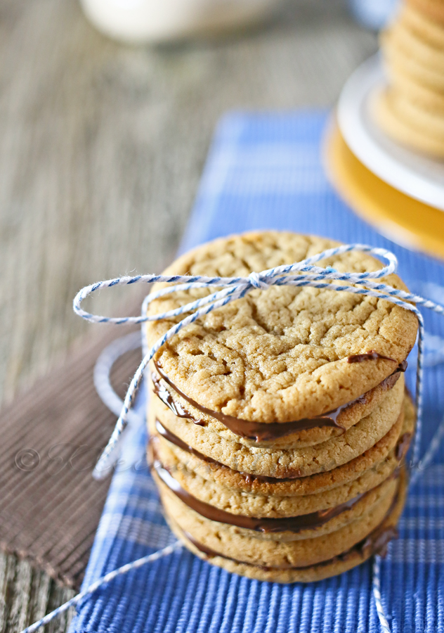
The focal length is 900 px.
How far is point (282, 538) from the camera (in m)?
0.243
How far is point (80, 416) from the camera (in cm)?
31.8
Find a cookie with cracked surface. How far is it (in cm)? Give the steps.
Pixel: (279, 334)
Opposite edges: (146, 332), (414, 336)
Size in pixels = sqrt((414 - 146)**2 + (336 - 332)**2) = 268 px
Actual size ~ 7.0 cm
Depth = focal length * actual size / size in pixels = 900 * 7.0 / 268 = 23.5 cm
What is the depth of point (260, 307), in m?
0.247
